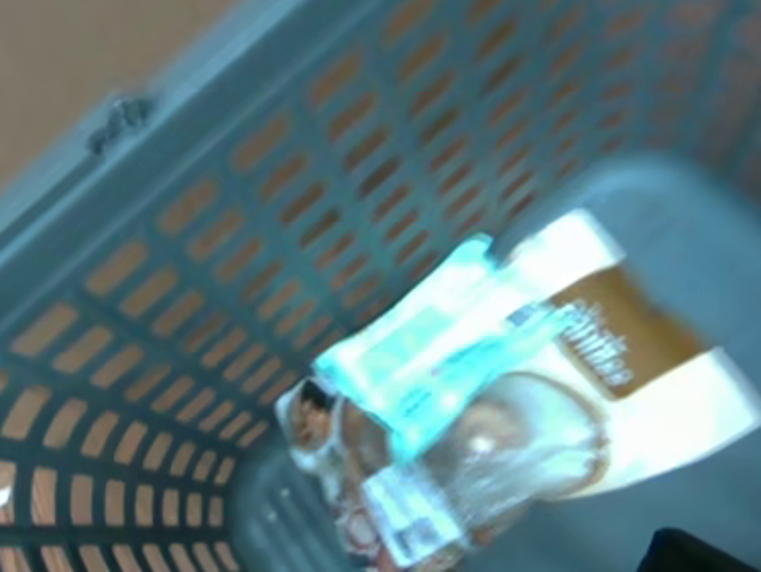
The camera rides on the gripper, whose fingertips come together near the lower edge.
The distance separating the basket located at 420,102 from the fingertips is 24.0 centimeters.
